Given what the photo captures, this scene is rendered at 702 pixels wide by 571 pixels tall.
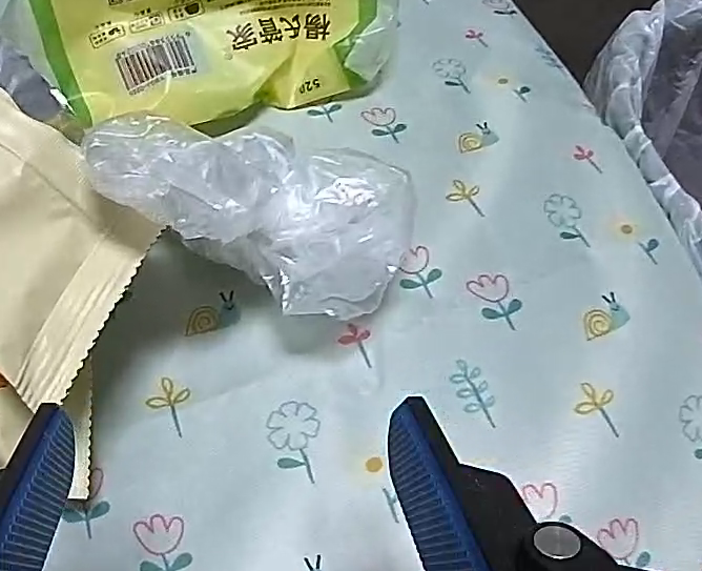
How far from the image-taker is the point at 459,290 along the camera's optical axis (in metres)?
0.227

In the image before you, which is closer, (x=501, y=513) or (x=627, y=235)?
(x=501, y=513)

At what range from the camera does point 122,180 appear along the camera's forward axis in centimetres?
16.3

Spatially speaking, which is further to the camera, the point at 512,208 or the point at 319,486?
the point at 512,208

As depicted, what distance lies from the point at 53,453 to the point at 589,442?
0.158m

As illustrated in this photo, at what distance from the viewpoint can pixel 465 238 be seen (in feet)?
0.789

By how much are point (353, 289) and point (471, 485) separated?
0.115m

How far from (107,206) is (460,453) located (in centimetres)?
12.6

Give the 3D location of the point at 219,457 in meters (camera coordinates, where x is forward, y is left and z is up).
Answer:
(0.190, 0.039, -0.052)

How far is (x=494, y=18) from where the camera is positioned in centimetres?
33.1

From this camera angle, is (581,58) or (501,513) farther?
(581,58)

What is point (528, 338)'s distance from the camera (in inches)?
8.51

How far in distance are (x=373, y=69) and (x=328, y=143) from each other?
0.042 m

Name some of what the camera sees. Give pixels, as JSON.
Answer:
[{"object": "crumpled clear plastic film", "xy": [280, 201]}]

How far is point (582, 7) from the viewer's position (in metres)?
0.594

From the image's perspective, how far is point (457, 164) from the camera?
26.3 cm

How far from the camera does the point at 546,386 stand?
205 millimetres

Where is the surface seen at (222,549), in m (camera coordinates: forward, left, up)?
(0.174, 0.034, -0.076)
